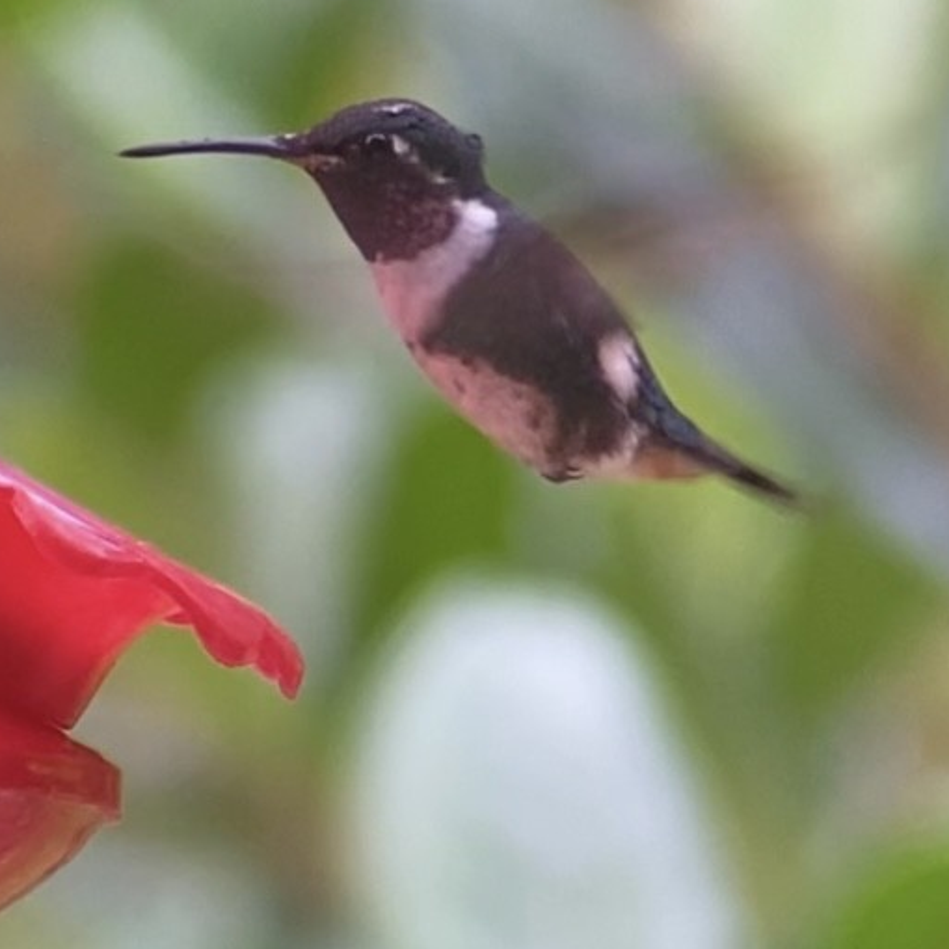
Give me the depth of the hummingbird at [495, 302]. Answer in millimeters. Number only. 366
